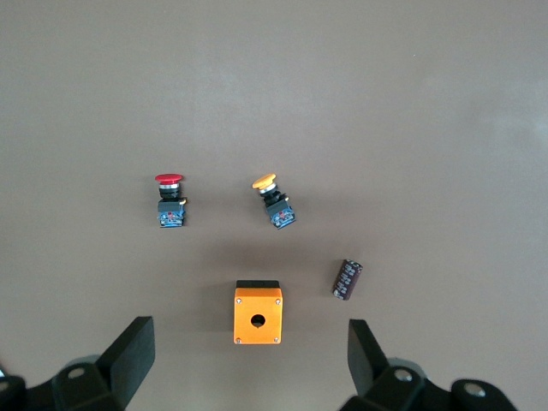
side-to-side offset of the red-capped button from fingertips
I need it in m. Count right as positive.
-0.148
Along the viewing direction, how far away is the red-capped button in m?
0.480
